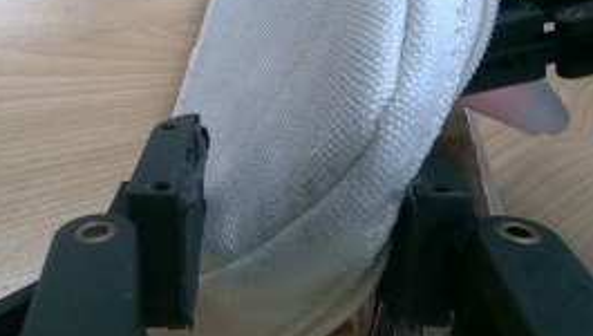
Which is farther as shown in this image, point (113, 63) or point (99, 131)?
point (113, 63)

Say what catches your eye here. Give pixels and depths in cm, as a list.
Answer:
- pencil case (334, 97): 9.1 cm

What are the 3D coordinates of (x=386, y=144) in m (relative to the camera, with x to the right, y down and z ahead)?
(0.015, -0.004, 0.085)

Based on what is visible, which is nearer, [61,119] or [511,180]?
[61,119]

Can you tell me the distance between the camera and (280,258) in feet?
0.30

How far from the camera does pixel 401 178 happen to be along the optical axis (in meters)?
0.09

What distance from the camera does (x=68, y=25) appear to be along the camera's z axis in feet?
0.64

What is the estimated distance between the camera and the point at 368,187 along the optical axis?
8.6 centimetres

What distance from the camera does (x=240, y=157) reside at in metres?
0.11

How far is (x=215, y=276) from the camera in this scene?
0.10m

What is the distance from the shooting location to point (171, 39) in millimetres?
219

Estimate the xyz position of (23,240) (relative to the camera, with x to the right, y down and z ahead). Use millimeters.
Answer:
(-81, 22, 137)

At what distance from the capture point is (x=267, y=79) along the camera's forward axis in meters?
0.12

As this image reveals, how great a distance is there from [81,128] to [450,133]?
0.16 m

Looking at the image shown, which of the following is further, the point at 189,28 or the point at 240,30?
the point at 189,28

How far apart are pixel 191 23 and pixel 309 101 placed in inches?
6.16

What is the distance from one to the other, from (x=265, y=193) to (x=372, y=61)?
3.2 centimetres

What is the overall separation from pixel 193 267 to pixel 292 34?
0.07 m
